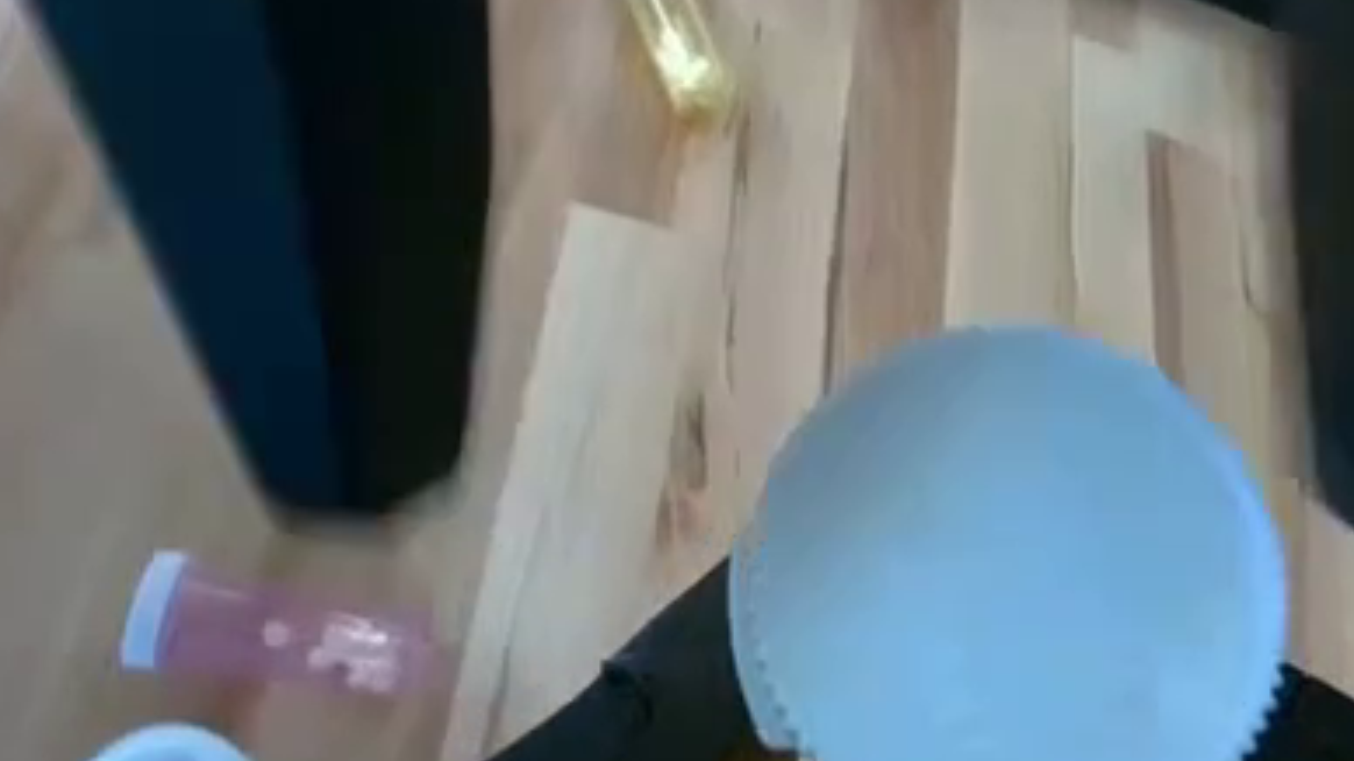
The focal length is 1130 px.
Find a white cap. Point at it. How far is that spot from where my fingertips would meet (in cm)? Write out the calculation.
Where the fingertips would meet: pixel (935, 587), depth ≈ 11.0 cm
White cap: pixel (1013, 577), depth ≈ 5.8 cm
Ahead = object depth - fingertip depth = 5.8 - 11.0 = -5.2 cm
Right of the fingertips ≈ -0.1 cm
Down from the fingertips ≈ -0.9 cm
Total distance = √(ahead² + right² + down²) = √((-5.2)² + (-0.1)² + (-0.9)²) = 5.3 cm
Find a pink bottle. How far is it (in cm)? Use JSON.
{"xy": [214, 626], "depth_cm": 27.6}
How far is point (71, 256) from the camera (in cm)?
29.8
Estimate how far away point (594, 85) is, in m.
0.379
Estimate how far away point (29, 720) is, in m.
0.255
